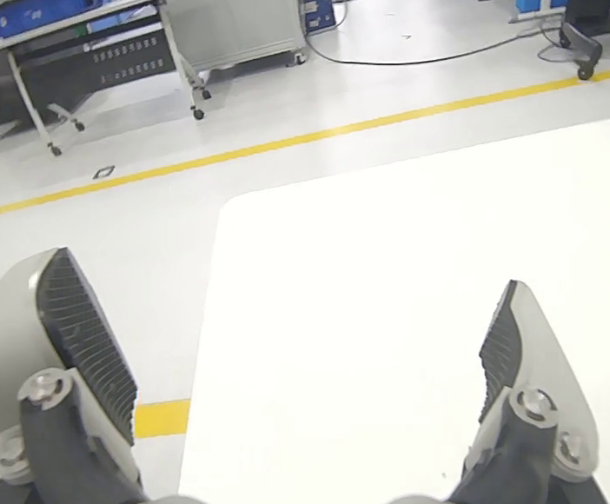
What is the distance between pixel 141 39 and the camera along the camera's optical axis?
8.389ft

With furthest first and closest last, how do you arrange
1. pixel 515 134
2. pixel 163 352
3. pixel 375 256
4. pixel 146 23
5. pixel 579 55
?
pixel 146 23, pixel 579 55, pixel 515 134, pixel 163 352, pixel 375 256

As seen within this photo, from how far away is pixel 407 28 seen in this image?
3.08 m

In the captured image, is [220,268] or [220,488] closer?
[220,488]

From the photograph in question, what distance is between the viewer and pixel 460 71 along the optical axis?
230.7 cm

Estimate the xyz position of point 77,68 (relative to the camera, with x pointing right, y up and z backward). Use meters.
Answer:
(-1.471, 1.189, -2.670)

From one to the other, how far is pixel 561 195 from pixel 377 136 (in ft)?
5.39

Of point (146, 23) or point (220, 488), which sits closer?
point (220, 488)

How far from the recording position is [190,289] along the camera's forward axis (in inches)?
58.69

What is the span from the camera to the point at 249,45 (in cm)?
294.8

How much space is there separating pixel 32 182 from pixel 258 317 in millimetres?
2800

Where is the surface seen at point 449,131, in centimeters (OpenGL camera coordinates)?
(65.3, 54.3, -188.0)

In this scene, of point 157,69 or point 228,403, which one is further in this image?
point 157,69

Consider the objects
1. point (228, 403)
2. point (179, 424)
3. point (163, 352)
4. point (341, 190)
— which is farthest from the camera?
point (163, 352)

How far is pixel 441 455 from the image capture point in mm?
267

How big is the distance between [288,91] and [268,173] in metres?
0.93

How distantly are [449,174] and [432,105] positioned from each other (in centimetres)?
181.8

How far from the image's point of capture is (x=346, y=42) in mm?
3111

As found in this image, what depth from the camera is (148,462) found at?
1.04 metres

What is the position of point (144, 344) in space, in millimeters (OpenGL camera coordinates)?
(-525, -303, -1348)

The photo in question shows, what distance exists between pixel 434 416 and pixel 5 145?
3957mm

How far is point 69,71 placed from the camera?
2.68m

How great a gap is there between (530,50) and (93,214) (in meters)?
2.53
